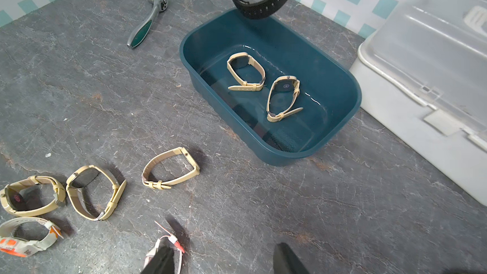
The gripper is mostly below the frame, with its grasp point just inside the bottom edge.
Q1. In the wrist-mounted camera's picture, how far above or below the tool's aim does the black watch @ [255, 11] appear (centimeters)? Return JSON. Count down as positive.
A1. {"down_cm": -12.8}

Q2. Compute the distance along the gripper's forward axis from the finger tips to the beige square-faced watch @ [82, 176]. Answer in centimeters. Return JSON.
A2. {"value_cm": 15.0}

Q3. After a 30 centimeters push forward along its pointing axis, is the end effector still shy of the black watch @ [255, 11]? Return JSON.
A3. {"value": false}

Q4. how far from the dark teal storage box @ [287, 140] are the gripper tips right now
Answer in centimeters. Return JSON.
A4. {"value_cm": 22.9}

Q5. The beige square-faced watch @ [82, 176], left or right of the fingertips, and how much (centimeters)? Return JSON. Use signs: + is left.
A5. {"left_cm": 18.9}

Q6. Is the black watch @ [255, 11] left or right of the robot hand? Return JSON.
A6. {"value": "right"}

